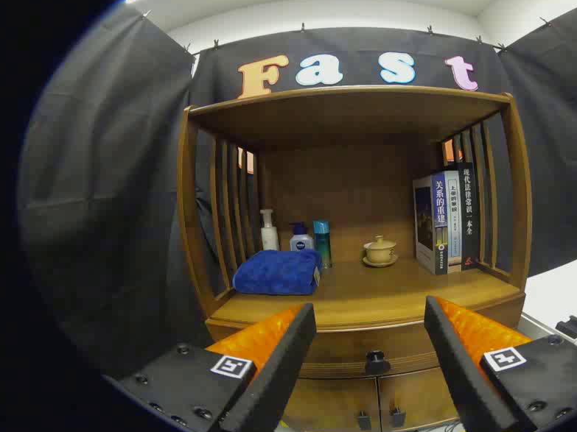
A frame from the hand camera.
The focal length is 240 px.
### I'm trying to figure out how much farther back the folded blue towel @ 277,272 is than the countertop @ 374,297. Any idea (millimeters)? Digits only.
81

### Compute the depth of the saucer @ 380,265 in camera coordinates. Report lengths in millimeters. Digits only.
547

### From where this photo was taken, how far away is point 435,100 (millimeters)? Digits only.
310

